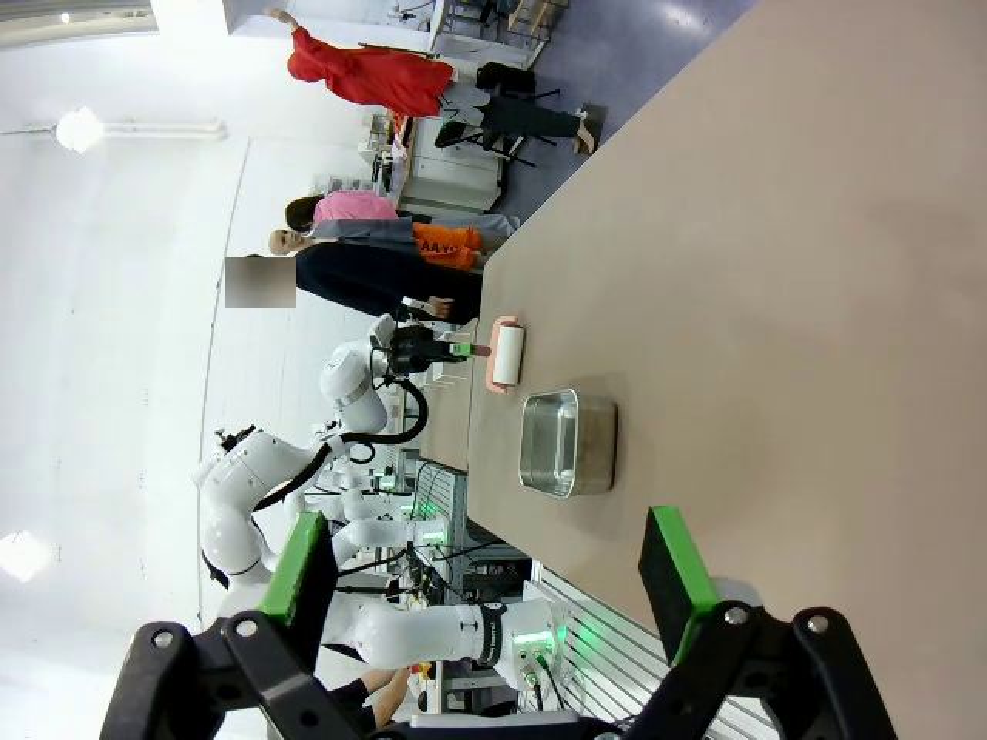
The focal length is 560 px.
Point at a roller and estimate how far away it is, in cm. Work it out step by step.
Pixel: (509, 332)
Endpoints: (499, 392), (511, 316)
Size in pixels = √((511 − 499)² + (392 − 316)²) = 77 px
Physical size ≈ 13.8 cm
Distance from the camera = focal length × physical size / size in pixels = 560 × 13.8 / 77 = 100.4 cm
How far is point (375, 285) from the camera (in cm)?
254.2
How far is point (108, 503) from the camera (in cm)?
414.1
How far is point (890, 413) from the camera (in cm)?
28.9
